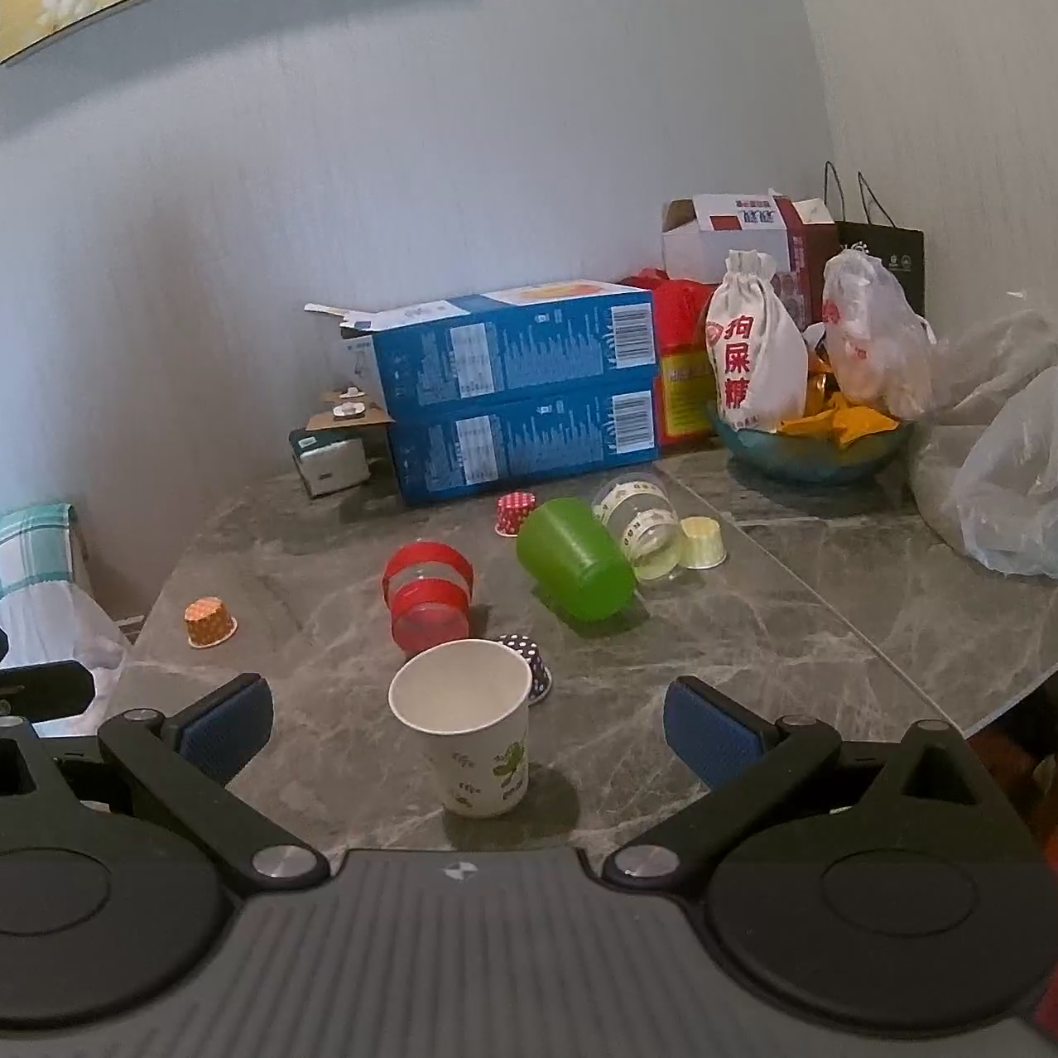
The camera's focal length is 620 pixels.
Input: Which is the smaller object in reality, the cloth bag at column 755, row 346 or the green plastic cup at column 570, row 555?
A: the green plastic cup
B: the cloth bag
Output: A
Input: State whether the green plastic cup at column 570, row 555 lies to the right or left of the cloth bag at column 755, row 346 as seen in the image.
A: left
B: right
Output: A
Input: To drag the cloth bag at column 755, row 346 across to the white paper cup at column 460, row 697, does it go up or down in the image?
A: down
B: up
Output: A
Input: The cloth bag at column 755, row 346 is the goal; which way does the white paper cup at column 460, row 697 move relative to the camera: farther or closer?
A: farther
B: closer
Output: A
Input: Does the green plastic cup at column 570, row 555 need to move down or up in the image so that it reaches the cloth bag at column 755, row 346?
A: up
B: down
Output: A
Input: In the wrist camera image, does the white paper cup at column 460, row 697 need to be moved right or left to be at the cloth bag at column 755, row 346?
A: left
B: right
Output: B
